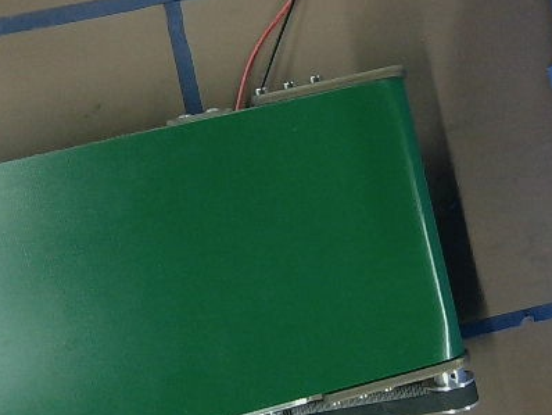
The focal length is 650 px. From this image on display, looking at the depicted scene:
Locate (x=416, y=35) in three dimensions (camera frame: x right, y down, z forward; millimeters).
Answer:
(88, -107, 406)

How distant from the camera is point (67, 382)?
321 millimetres

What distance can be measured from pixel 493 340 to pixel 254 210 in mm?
189

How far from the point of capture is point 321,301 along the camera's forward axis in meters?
0.33

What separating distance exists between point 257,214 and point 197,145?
4.5 centimetres

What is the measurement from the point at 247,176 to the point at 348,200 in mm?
53

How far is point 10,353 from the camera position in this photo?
1.052 ft

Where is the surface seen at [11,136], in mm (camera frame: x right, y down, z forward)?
(-156, -41, 390)

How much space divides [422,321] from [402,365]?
0.083ft

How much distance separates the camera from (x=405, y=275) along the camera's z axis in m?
0.33

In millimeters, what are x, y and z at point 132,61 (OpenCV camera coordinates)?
(-86, -87, 395)

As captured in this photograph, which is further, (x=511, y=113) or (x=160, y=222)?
(x=511, y=113)

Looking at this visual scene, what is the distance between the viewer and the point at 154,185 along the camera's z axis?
1.063 feet

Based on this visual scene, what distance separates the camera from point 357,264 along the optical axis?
0.33 meters

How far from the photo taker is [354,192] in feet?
1.09

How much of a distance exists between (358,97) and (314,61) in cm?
8.2

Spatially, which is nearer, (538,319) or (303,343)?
(303,343)

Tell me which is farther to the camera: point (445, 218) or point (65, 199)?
point (445, 218)

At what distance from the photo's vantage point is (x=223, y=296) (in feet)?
1.07

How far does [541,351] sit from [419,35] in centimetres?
21.7

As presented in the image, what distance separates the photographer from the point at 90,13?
39.5 cm
